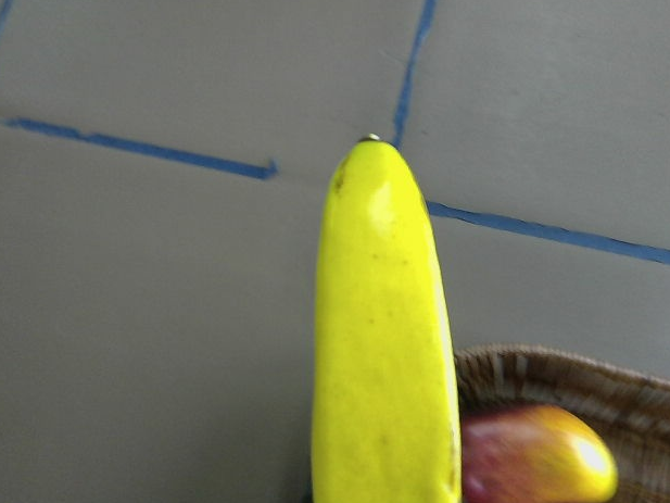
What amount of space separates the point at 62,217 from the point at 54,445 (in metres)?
0.183

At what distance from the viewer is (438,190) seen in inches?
14.79

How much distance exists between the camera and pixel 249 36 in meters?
0.432

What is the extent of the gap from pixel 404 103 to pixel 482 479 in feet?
0.889

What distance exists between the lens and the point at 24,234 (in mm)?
429

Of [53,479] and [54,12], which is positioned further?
[54,12]

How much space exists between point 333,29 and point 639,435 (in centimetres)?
37.0

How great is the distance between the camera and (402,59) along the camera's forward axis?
0.403 metres

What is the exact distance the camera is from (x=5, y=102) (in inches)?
18.15

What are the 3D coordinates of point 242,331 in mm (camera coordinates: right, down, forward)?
(-70, 61, 379)

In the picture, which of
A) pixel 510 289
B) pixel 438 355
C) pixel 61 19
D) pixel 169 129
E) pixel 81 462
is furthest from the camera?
pixel 61 19

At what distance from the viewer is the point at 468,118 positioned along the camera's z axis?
383mm

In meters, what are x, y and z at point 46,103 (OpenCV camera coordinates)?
(-0.261, -0.133, 0.453)

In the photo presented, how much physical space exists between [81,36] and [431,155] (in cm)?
34.1

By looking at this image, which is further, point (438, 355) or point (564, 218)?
point (564, 218)

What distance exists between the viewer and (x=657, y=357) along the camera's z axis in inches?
12.92

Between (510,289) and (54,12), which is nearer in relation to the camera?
(510,289)

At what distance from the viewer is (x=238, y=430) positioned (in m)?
0.364

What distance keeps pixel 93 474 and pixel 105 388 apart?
62mm

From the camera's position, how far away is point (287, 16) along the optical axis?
429mm

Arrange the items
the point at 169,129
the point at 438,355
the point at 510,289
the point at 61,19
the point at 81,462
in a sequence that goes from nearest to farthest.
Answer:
the point at 438,355 → the point at 510,289 → the point at 81,462 → the point at 169,129 → the point at 61,19

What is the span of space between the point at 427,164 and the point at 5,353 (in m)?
0.371

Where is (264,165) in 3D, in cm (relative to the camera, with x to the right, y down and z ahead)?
(-5.7, -6.9, 40.4)
